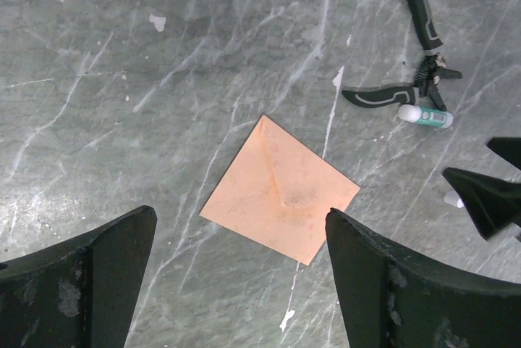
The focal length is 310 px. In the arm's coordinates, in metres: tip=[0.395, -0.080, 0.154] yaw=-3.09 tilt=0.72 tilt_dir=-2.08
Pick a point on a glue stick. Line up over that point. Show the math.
Glue stick: at (420, 115)
Where the gripper would land: (176, 152)
Gap right in the picture ≈ 0.271 m
Gap up in the picture ≈ 0.025 m
Picture right, in the arm's axes = (cos(yaw), sin(yaw)) = (cos(-3.09), sin(-3.09)) = (-0.999, -0.052)
Picture up, in the arm's axes = (-sin(yaw), cos(yaw)) = (0.052, -0.999)
Move = gap right × picture right + gap up × picture up = 0.271 × (-0.999, -0.052) + 0.025 × (0.052, -0.999) = (-0.269, -0.039) m
Target = tip + move = (0.395, -0.080) + (-0.269, -0.039) = (0.126, -0.119) m
Distance to move = √((-0.269)² + (-0.039)²) = 0.272 m
Lined up before moving (within 0.02 m)? 0.272 ≥ 0.02, so no
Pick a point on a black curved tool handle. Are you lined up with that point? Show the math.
Black curved tool handle: at (402, 94)
Where the gripper would land: (176, 152)
Gap right in the picture ≈ 0.247 m
Gap up in the picture ≈ 0.048 m
Picture right, in the arm's axes = (cos(yaw), sin(yaw)) = (cos(-3.09), sin(-3.09)) = (-0.999, -0.052)
Picture up, in the arm's axes = (-sin(yaw), cos(yaw)) = (0.052, -0.999)
Move = gap right × picture right + gap up × picture up = 0.247 × (-0.999, -0.052) + 0.048 × (0.052, -0.999) = (-0.244, -0.061) m
Target = tip + move = (0.395, -0.080) + (-0.244, -0.061) = (0.151, -0.141) m
Distance to move = √((-0.244)² + (-0.061)²) = 0.252 m
Lined up (within 0.02 m)? 0.252 ≥ 0.02, so no
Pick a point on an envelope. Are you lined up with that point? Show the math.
Envelope: at (278, 190)
Where the gripper would land: (176, 152)
Gap right in the picture ≈ 0.102 m
Gap up in the picture ≈ -0.047 m
Picture right, in the arm's axes = (cos(yaw), sin(yaw)) = (cos(-3.09), sin(-3.09)) = (-0.999, -0.052)
Picture up, in the arm's axes = (-sin(yaw), cos(yaw)) = (0.052, -0.999)
Move = gap right × picture right + gap up × picture up = 0.102 × (-0.999, -0.052) + (-0.047) × (0.052, -0.999) = (-0.104, 0.042) m
Target = tip + move = (0.395, -0.080) + (-0.104, 0.042) = (0.291, -0.038) m
Distance to move = √((-0.104)² + 0.042²) = 0.112 m
Lined up (within 0.02 m)? 0.112 ≥ 0.02, so no
